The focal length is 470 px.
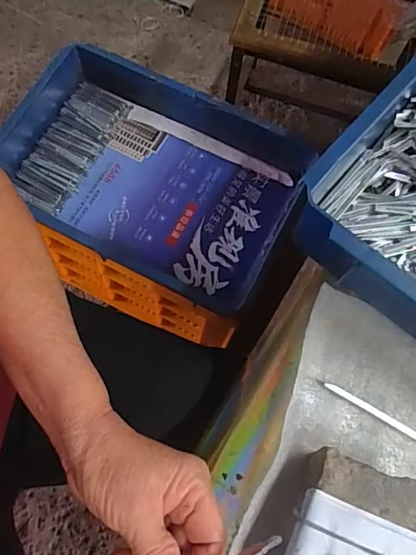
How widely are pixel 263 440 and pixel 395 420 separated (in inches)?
3.98

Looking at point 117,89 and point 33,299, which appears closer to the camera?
point 33,299

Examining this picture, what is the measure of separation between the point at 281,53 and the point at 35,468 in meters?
0.700

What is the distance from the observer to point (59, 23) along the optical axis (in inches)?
43.21

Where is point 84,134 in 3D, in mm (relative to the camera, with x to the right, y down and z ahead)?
(-192, -219, 718)

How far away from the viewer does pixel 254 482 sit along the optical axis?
1.152 feet

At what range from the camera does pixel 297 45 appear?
0.765 m

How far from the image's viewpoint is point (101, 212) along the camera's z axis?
0.695 meters

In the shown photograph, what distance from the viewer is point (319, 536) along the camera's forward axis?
0.997 feet

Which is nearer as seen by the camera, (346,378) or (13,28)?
(346,378)

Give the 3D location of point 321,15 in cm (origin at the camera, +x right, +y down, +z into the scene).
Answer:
(24.5, -57.8, 107.3)

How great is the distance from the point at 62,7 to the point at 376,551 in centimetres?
120.3

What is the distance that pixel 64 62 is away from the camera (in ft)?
2.327

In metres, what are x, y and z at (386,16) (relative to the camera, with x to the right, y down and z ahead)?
(0.360, -0.536, 1.007)

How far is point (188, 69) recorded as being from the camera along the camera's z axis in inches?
43.60

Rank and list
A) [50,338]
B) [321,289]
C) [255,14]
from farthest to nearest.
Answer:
[255,14] > [321,289] > [50,338]

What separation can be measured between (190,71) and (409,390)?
94.1cm

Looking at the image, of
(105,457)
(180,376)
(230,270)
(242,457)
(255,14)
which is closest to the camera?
(105,457)

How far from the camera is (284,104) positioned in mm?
1037

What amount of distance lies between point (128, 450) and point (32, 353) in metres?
0.086

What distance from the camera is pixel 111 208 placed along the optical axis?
2.291 ft

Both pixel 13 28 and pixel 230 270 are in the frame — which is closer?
pixel 230 270

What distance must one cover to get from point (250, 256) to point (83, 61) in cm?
38.3
